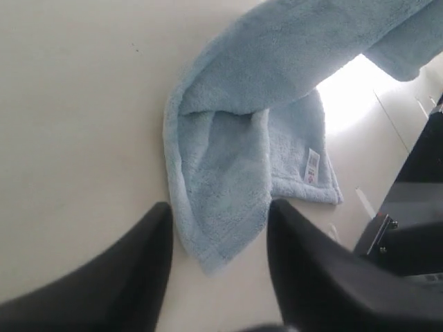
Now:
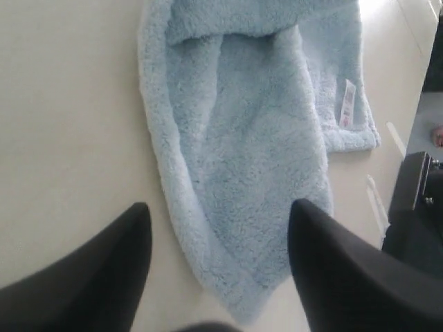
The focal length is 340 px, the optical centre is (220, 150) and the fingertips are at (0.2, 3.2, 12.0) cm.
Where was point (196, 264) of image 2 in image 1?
[183, 235]
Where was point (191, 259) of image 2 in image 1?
[180, 231]
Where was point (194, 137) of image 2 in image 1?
[191, 166]
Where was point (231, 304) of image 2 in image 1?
[201, 261]
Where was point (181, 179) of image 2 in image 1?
[179, 185]
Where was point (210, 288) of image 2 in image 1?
[190, 250]
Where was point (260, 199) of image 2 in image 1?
[227, 206]
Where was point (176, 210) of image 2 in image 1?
[175, 202]
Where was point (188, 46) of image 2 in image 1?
[193, 116]
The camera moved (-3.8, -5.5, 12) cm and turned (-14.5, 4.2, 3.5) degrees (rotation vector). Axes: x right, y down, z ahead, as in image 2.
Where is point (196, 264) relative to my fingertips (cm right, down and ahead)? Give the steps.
In image 1: (183, 235)
Lens distortion: small
Without the rotation = (183, 235) rotated by (14.5, -4.2, -3.5) degrees = (162, 150)
Disparity in y = 150 - 264 = -114 px
Pixels from centre = 150 - 150 = 0 px
Depth = (focal length * move down - pixels from centre * move ahead) / disparity = (340 * (-5.5) - 0 * 12) / (-114) = (-1870 - 0) / (-114) = -1870 / (-114) = 16.4 cm
Right of the camera = (x - centre x) * depth / focal length = (196 - 220) * 16.4 / 340 = -1.2 cm
Down from the camera = (y - centre y) * depth / focal length = (264 - 150) * 16.4 / 340 = 5.5 cm
Offset = (right, down, depth) - fingertips = (-1.2, 5.5, 16.4) - (0.2, 3.2, 12.0) = (-1.4, 2.3, 4.4) cm
Would the fingertips close on that exact spot? no
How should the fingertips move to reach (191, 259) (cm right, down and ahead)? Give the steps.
In image 1: (180, 231)
Lens distortion: small
Without the rotation = (180, 231) rotated by (14.5, -4.2, -3.5) degrees = (158, 147)
Disparity in y = 147 - 259 = -112 px
Pixels from centre = 147 - 150 = -3 px
Depth = (focal length * move down - pixels from centre * move ahead) / disparity = (340 * (-5.5) - (-3) * 12) / (-112) = (-1870 - (-36)) / (-112) = -1834 / (-112) = 16.4 cm
Right of the camera = (x - centre x) * depth / focal length = (191 - 220) * 16.4 / 340 = -1.4 cm
Down from the camera = (y - centre y) * depth / focal length = (259 - 150) * 16.4 / 340 = 5.3 cm
Offset = (right, down, depth) - fingertips = (-1.4, 5.3, 16.4) - (0.2, 3.2, 12.0) = (-1.6, 2.1, 4.4) cm
Would the fingertips close on that exact spot? no
